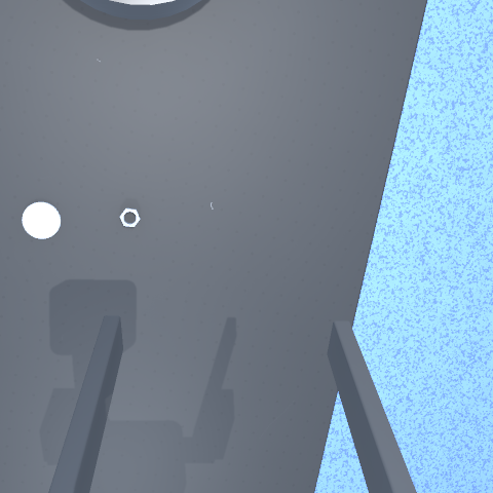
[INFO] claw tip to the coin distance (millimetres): 152
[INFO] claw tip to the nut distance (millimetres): 131
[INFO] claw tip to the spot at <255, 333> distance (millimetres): 146
